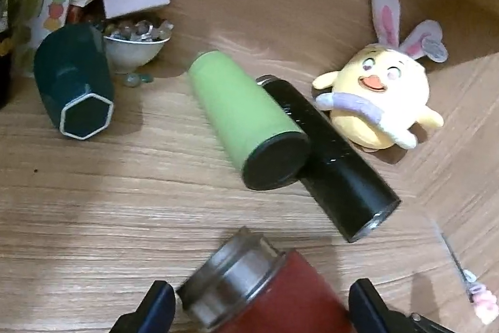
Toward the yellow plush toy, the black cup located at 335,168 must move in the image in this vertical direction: up.
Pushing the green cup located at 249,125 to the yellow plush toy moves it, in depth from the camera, farther
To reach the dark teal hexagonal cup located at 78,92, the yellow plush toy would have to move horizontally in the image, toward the left.
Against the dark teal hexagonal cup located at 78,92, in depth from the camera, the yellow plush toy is farther.
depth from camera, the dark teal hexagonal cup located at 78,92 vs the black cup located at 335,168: closer
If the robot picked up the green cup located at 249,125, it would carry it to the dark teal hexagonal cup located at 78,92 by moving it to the left in the frame.
